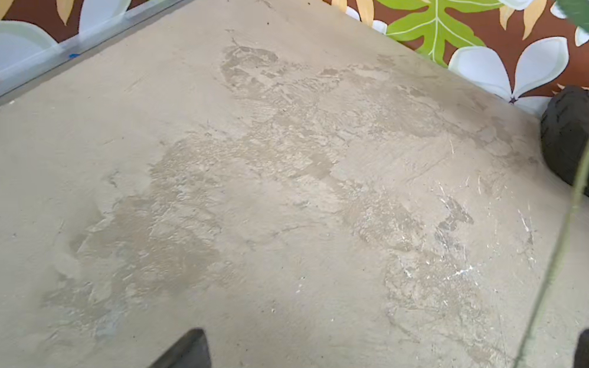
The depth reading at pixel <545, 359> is 29 centimeters.
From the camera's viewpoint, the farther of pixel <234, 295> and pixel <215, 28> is pixel <215, 28>.
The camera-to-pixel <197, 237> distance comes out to 30 centimeters.
